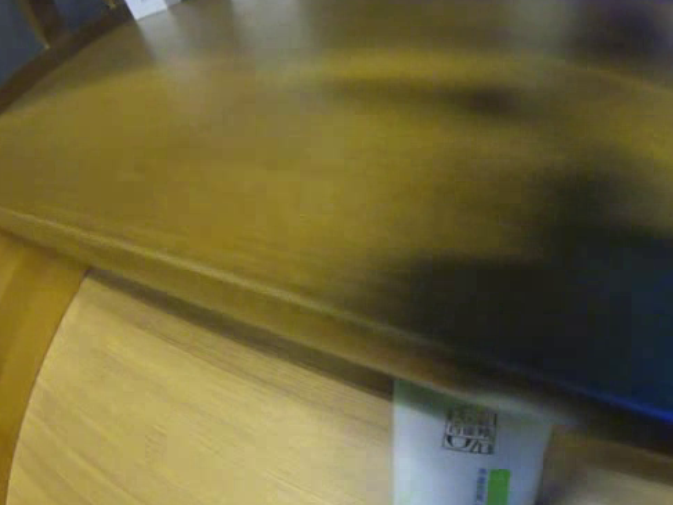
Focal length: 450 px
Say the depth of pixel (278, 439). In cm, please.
16.4 centimeters from the camera.
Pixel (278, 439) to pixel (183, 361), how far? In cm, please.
About 6.6 centimeters, straight-line.
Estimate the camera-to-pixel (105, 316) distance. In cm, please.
Maybe 23.5 centimeters.
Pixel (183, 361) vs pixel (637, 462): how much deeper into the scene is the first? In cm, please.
By about 8.6 centimeters.
